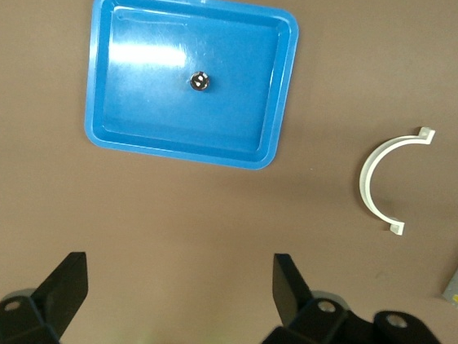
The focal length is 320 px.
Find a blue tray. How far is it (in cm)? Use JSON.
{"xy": [152, 38], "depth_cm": 53.4}
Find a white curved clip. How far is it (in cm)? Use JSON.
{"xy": [426, 134], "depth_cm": 53.6}
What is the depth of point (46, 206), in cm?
60.6
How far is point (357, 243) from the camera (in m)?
0.605
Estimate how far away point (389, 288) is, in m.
0.624
